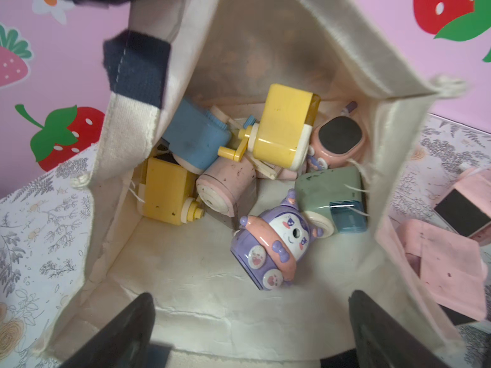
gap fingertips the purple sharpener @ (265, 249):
10.5 centimetres
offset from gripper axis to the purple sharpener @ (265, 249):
right by 1.3 centimetres, down by 5.1 centimetres
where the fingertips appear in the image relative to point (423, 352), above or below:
above
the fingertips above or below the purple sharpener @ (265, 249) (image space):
below
